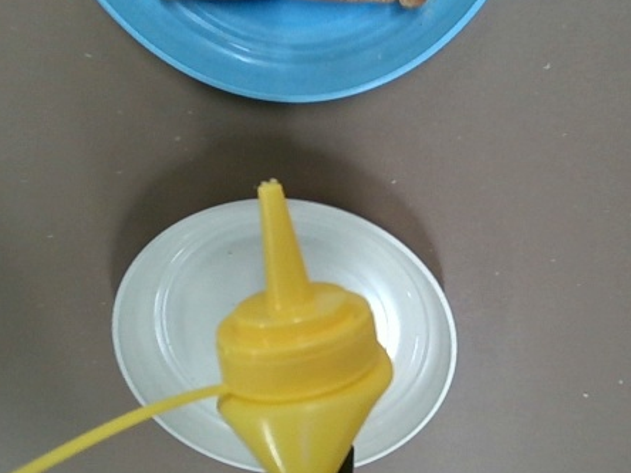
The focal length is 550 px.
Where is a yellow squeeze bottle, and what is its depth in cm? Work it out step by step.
Location: (300, 354)
Endpoints: (224, 379), (364, 420)
Apparent span = sqrt((364 - 224)^2 + (420 - 379)^2) = 146 px
Real span ≈ 3.3 cm
Distance from the camera = focal length * real span / apparent span = 550 * 3.3 / 146 = 12.4 cm
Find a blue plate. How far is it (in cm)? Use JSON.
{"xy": [269, 49], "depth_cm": 24.5}
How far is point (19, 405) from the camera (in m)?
0.370
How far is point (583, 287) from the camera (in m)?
0.328
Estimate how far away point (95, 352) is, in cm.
34.7
